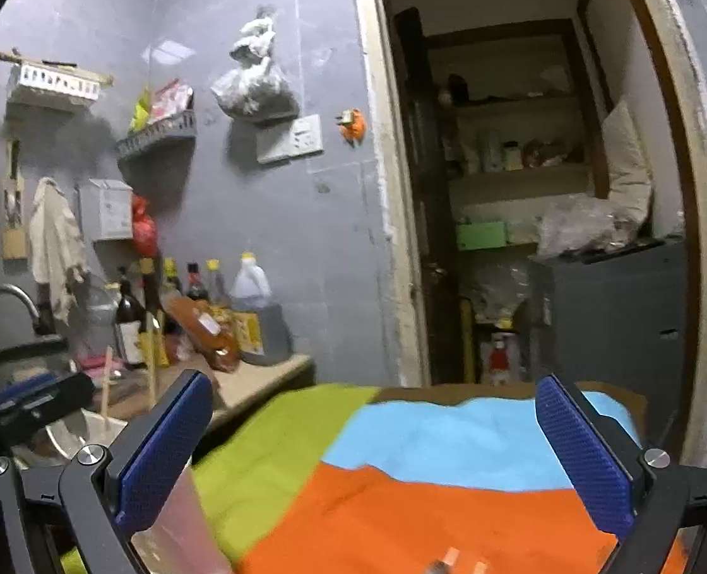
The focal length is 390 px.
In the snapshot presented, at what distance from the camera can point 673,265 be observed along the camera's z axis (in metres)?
0.884

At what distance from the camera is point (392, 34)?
0.830 m

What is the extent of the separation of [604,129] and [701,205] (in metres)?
1.055

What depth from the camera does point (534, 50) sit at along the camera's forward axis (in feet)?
5.475

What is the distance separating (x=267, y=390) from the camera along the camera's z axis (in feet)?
2.390

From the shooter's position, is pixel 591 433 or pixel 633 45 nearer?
pixel 591 433

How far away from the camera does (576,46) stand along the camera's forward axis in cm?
149.8

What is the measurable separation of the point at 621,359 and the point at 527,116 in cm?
140.2

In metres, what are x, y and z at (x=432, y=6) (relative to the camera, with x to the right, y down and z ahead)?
(0.426, -1.556, 1.719)

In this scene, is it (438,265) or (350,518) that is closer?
(350,518)

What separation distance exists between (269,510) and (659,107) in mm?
1479

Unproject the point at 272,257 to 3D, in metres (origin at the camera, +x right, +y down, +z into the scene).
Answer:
(-0.193, -0.069, 0.911)

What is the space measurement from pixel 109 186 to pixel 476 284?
1.727 m

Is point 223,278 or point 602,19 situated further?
point 602,19

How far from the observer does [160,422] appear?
0.088 m

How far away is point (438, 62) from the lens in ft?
6.189

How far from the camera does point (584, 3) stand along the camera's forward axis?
1.246 m
